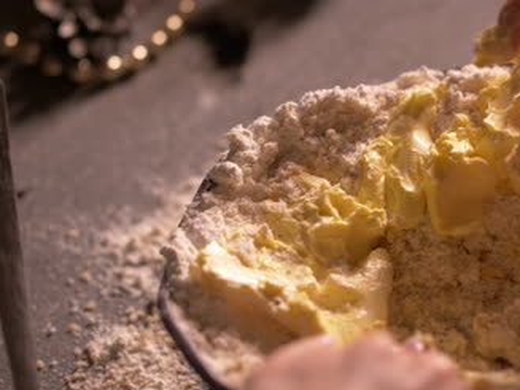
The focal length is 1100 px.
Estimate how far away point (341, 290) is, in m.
0.371
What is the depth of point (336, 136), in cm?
41.7
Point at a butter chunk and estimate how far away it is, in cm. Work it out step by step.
Location: (304, 293)
Edge pixels: (202, 279), (387, 306)
Apparent size = √((387 - 202)² + (306 - 279)²) = 187 px
True size ≈ 6.2 cm
Depth = focal length · true size / apparent size = 1100 · 6.2 / 187 = 36.5 cm
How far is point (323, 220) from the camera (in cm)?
38.9
